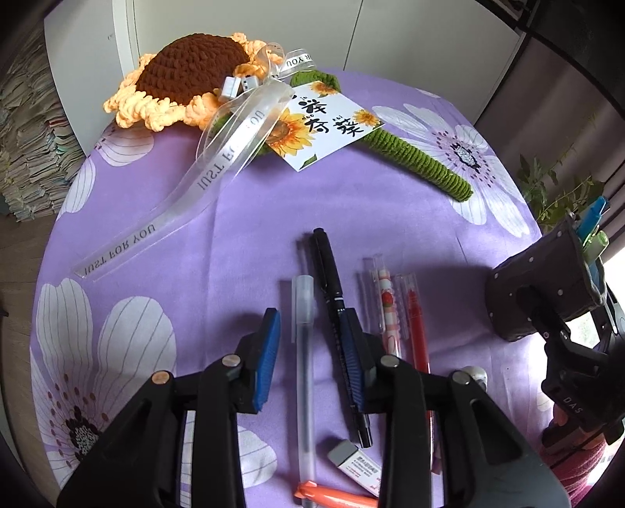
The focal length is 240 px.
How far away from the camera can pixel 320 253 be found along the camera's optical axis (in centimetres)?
15.0

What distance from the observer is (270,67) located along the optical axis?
163mm

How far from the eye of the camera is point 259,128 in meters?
0.14

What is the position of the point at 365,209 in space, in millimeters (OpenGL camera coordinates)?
(39, 35, -178)

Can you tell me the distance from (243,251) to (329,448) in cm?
12.9

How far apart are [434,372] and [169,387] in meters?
0.15

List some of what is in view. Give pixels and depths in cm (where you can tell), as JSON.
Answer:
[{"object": "patterned pen", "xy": [387, 309], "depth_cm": 13.6}, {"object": "crochet sunflower", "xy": [188, 74], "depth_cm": 15.3}, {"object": "clear pen", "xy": [304, 364]}, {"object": "black marker", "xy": [338, 313]}]

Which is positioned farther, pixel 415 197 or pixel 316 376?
pixel 415 197

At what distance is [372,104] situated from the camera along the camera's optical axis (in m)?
0.27

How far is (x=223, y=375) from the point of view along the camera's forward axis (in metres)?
0.07

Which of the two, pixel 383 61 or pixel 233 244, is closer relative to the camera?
pixel 233 244

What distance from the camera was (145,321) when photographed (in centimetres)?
11.4

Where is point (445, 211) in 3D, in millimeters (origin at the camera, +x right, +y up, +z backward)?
(121, 40, -195)

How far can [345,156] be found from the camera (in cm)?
20.3

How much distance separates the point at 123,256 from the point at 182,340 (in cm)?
7.7

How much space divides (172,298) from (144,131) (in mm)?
199

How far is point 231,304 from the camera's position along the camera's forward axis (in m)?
0.13

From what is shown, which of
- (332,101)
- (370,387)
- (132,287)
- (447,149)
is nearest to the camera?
(370,387)
